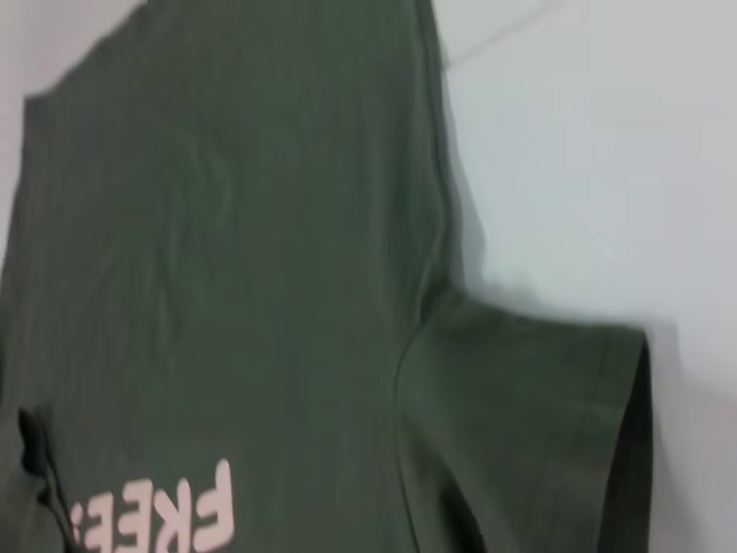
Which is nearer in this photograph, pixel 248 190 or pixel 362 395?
pixel 362 395

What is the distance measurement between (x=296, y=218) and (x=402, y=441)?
181 mm

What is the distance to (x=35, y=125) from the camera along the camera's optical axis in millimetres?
767

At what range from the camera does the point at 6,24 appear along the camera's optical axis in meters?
0.967

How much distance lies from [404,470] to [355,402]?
0.202 feet

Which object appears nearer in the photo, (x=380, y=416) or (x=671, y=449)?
(x=671, y=449)

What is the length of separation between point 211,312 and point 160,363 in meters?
0.057

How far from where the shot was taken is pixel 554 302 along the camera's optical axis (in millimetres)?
317

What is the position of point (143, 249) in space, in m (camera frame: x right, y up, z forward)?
(-0.184, 0.023, 0.555)

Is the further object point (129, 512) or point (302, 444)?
point (129, 512)

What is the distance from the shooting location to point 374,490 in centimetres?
34.4

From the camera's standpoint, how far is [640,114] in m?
0.320

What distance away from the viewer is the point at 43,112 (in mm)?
764

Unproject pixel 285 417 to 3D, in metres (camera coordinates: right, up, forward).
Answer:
(-0.052, -0.080, 0.400)

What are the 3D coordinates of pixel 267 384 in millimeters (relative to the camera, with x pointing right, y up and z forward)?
(-64, -63, 417)

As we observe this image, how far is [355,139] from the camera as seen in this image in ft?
1.435

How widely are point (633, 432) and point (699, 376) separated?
34 mm

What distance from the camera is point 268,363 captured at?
1.388 ft

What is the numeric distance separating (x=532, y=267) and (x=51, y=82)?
0.673 m

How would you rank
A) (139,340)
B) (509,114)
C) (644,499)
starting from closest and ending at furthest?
(644,499)
(509,114)
(139,340)

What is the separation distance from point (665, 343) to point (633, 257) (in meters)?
0.040

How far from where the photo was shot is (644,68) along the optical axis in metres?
0.327

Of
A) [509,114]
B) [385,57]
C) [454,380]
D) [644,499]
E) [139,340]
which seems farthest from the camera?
[139,340]
